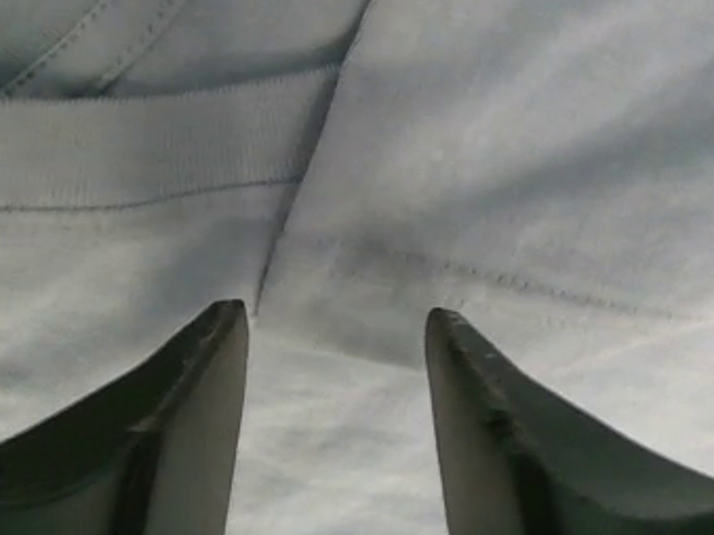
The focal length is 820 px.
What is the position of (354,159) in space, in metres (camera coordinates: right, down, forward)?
(0.000, -0.020, 0.153)

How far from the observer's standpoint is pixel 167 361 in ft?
0.375

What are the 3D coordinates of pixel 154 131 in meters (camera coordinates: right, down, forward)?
(-0.035, -0.024, 0.142)

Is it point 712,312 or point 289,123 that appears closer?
point 289,123

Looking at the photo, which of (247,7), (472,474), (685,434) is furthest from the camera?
(685,434)

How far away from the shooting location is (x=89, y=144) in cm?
13.8

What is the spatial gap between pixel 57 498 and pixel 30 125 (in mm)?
86

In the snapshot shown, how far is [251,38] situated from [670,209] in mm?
91

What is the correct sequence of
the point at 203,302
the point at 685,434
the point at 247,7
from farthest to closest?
the point at 685,434 > the point at 203,302 > the point at 247,7

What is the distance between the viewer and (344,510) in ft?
0.673

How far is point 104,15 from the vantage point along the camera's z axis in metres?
0.132

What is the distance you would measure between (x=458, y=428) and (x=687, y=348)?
100mm

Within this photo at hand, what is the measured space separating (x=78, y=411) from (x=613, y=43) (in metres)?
0.112

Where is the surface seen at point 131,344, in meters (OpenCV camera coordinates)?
(-0.045, 0.015, 0.164)

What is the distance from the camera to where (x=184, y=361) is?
114 millimetres

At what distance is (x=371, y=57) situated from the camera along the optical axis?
0.143 metres

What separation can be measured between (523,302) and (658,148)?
42 millimetres

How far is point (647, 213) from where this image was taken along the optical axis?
0.552ft

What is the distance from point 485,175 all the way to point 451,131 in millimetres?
12

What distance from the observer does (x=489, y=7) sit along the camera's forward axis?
0.140 metres

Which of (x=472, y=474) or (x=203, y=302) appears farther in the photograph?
(x=203, y=302)

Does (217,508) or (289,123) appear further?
(289,123)

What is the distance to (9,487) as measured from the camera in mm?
69
